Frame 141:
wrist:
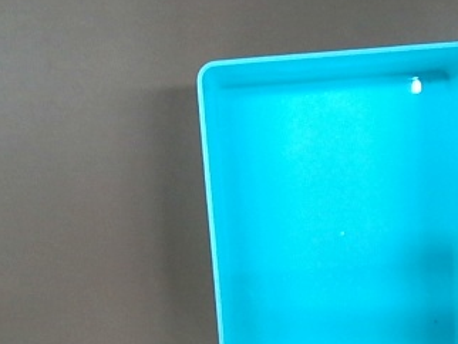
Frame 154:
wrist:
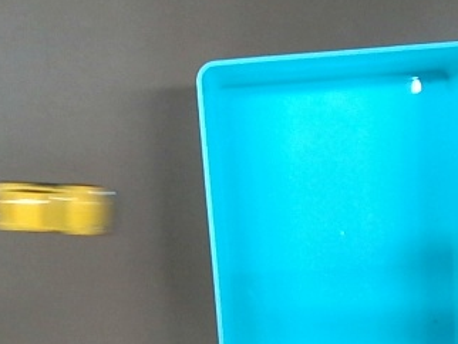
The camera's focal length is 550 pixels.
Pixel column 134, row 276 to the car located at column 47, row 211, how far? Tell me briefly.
About 10.2cm.
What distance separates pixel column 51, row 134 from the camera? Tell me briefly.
Roughly 51.9cm.
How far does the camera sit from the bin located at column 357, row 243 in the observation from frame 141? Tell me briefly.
Approximately 52.4cm.
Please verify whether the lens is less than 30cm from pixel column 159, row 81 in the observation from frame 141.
no
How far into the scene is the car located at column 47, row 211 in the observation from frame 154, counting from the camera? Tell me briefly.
It's about 50.7cm away.
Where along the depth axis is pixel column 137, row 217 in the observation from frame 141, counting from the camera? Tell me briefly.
52.4cm, roughly.
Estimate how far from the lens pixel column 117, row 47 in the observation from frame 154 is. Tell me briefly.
Around 51.4cm.
